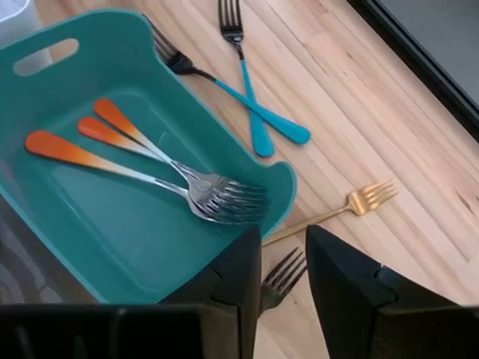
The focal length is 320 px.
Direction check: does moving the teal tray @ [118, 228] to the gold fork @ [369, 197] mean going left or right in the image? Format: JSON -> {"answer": "right"}
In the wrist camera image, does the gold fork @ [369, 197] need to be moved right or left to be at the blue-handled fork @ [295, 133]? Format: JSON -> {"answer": "left"}
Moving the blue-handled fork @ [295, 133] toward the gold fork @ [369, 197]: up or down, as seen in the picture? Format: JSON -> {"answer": "down"}
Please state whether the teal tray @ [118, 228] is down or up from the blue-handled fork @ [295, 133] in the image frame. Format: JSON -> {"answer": "down"}
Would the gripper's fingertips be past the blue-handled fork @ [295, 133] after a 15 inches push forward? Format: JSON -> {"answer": true}
